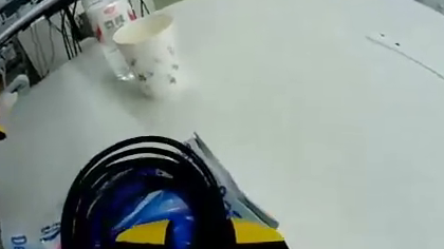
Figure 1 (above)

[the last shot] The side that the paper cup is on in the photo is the left.
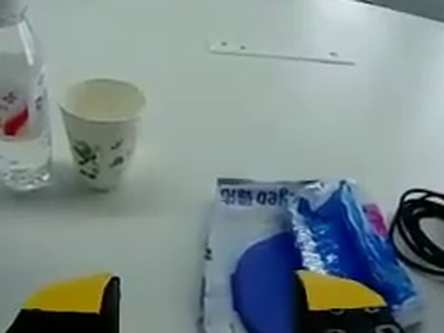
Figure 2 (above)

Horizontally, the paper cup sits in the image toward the left.
